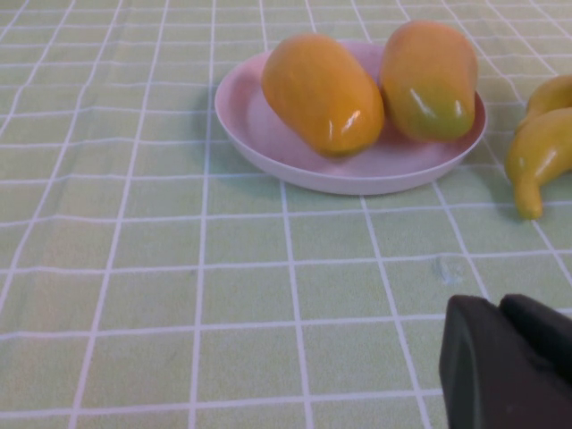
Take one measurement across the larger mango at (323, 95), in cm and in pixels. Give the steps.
Real size ≈ 6.2 cm
Edges: (291, 128), (357, 62)
Size in pixels = sqrt((357 - 291)^2 + (128 - 62)^2) = 93 px
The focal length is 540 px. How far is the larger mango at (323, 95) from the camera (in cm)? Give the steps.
Depth = focal length * real size / size in pixels = 540 * 6.2 / 93 = 36.0 cm
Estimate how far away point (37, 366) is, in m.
0.24
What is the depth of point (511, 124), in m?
0.40
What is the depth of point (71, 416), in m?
0.23
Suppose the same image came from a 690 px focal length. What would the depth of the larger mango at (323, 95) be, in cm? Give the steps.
Depth = focal length * real size / size in pixels = 690 * 6.2 / 93 = 46.0 cm
